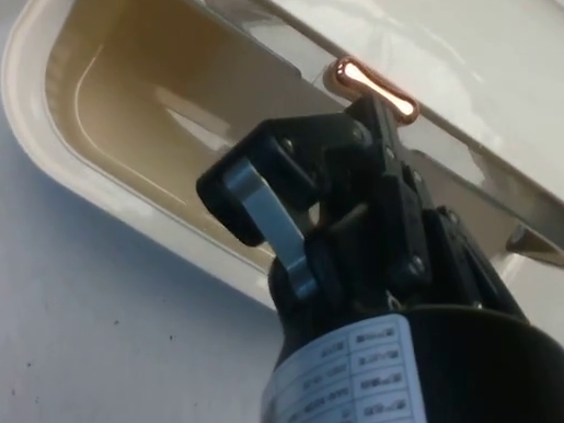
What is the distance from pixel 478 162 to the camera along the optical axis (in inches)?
12.33

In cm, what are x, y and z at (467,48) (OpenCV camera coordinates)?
(8.5, -7.5, 31.1)

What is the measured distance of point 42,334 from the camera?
0.523 metres

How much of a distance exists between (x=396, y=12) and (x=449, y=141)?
63 mm

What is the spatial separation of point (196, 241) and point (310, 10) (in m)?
0.172

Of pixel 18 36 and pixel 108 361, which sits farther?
pixel 108 361

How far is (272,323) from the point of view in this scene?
1.824ft

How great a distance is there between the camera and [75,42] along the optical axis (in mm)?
437

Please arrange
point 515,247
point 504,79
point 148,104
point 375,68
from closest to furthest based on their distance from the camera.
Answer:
point 375,68 < point 504,79 < point 515,247 < point 148,104

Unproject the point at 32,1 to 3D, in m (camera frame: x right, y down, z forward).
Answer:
(-0.140, -0.118, 0.379)

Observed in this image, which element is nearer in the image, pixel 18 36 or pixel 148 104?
pixel 18 36

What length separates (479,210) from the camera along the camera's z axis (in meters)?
0.420

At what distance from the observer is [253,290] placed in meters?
0.416

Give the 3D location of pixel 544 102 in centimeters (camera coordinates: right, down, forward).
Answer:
(12.5, -5.2, 32.1)

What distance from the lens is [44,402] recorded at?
52.6 centimetres

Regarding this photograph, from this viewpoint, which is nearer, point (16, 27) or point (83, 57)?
point (16, 27)

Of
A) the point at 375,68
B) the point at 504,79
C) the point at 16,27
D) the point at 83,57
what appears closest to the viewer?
the point at 375,68

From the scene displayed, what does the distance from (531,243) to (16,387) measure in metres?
0.395

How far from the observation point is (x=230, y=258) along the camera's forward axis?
1.356ft

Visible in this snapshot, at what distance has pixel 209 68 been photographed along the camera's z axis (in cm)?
53.0

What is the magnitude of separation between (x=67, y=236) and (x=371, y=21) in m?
0.324

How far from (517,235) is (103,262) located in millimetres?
310

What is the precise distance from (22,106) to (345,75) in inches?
7.83
